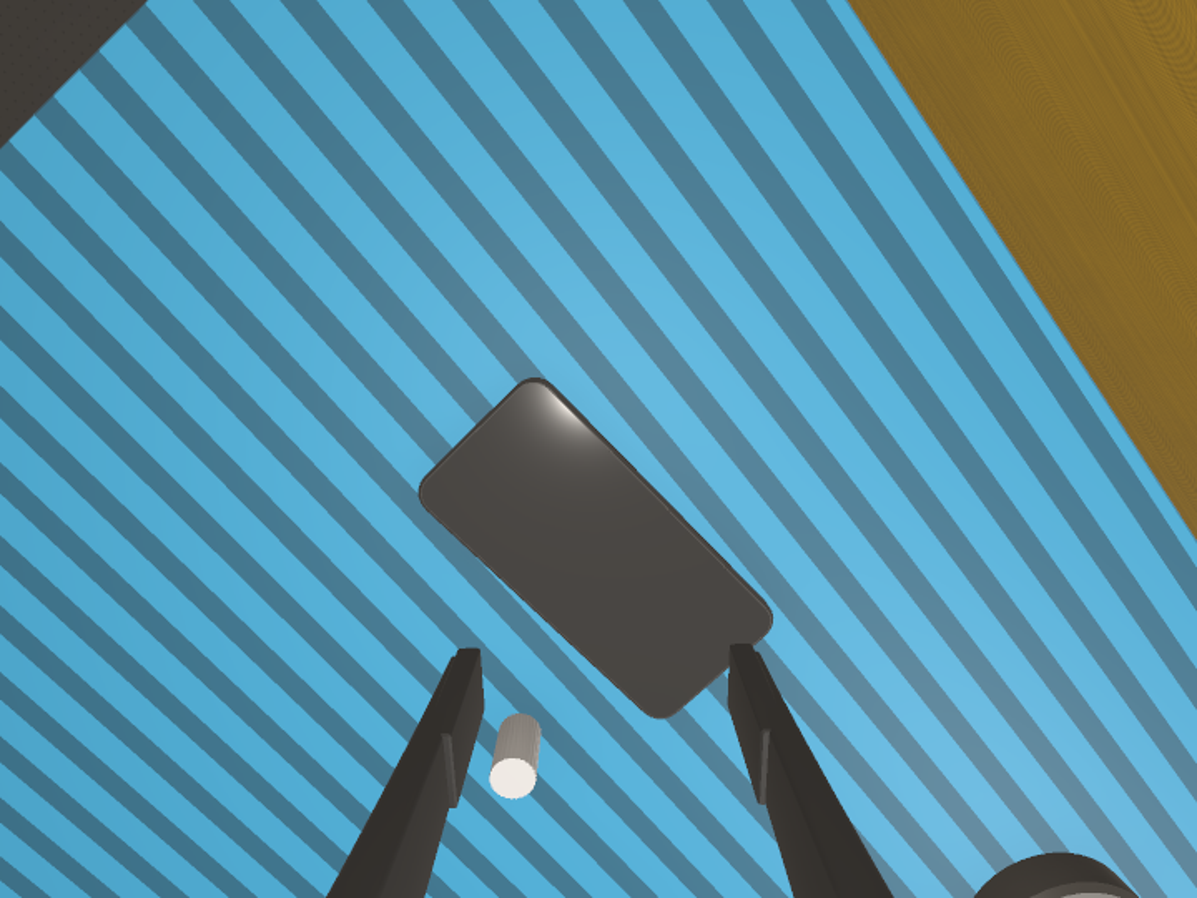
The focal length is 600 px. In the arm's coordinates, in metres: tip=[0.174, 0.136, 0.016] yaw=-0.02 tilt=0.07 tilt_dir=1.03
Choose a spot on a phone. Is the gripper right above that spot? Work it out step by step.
Phone: pixel (594, 549)
Spot straight below the gripper: (597, 554)
Gap right in the image ≈ -0.001 m
Gap up in the image ≈ 0.002 m
Image right, in the arm's axes = (cos(yaw), sin(yaw)) = (cos(-0.02), sin(-0.02)) = (1.000, -0.020)
Image up, in the arm's axes = (-sin(yaw), cos(yaw)) = (0.020, 1.000)
Move = gap right × image right + gap up × image up = -0.001 × (1.000, -0.020) + 0.002 × (0.020, 1.000) = (-0.001, 0.002) m
Goal = tip + move = (0.174, 0.136) + (-0.001, 0.002) = (0.173, 0.138) m
Length of the move = √((-0.001)² + 0.002²) = 0.002 m
Lined up (within 0.02 m)? 0.002 < 0.02, so yes
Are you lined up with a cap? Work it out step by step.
Cap: pixel (516, 757)
Spot straight below the gripper: (597, 554)
Gap right in the image ≈ -0.037 m
Gap up in the image ≈ -0.082 m
Image right, in the arm's axes = (cos(yaw), sin(yaw)) = (cos(-0.02), sin(-0.02)) = (1.000, -0.020)
Image up, in the arm's axes = (-sin(yaw), cos(yaw)) = (0.020, 1.000)
Move = gap right × image right + gap up × image up = -0.037 × (1.000, -0.020) + (-0.082) × (0.020, 1.000) = (-0.039, -0.081) m
Goal = tip + move = (0.174, 0.136) + (-0.039, -0.081) = (0.135, 0.055) m
Length of the move = √((-0.039)² + (-0.081)²) = 0.090 m
Lined up (within 0.02 m)? 0.090 ≥ 0.02, so no
